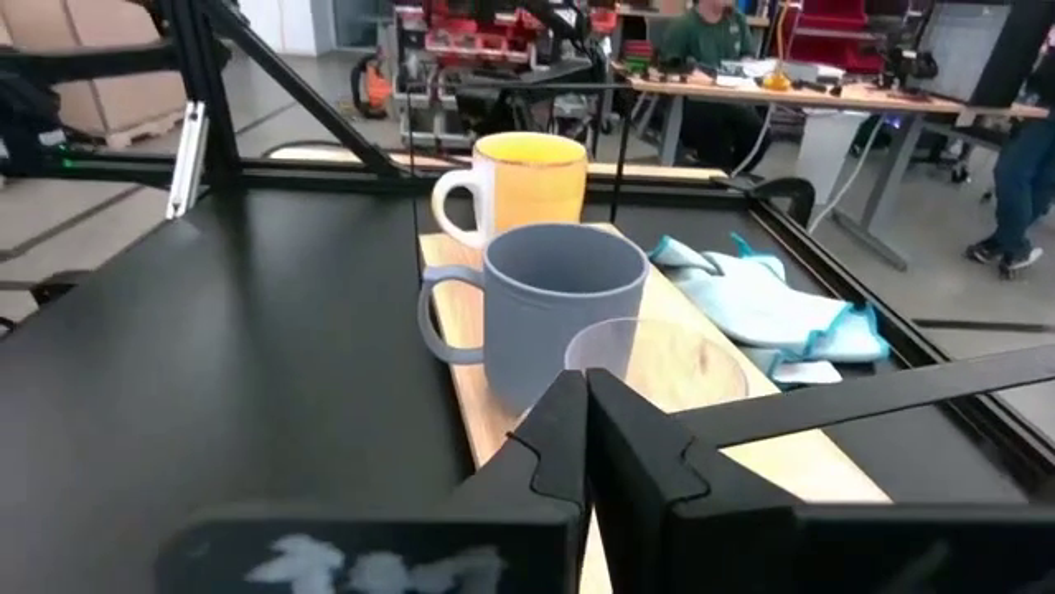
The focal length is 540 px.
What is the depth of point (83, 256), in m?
2.270
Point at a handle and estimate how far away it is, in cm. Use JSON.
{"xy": [455, 355], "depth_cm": 30.6}
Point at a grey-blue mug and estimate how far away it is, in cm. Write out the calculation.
Position in the image: (562, 278)
Edge pixels: (450, 362), (602, 230)
Size in pixels = sqrt((602 - 450)^2 + (362 - 230)^2) = 201 px
Physical size: about 11.5 cm
Distance from the camera = focal length * physical size / size in pixels = 540 * 11.5 / 201 = 30.9 cm
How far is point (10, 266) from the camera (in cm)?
217.2
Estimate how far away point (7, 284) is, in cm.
205.0
